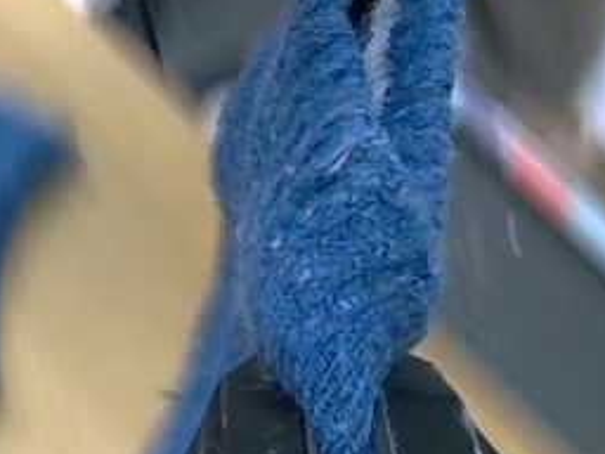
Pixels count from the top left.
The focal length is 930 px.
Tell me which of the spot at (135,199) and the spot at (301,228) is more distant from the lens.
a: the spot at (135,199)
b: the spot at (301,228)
a
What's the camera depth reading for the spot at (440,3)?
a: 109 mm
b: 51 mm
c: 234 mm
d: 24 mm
a
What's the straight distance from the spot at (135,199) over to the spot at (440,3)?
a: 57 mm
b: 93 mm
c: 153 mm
c
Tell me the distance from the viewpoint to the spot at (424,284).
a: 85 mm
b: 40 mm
a
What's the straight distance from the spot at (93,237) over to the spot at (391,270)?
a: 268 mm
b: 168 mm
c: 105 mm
b
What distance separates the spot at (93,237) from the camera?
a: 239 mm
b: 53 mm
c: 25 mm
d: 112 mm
a
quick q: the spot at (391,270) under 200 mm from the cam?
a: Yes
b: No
a
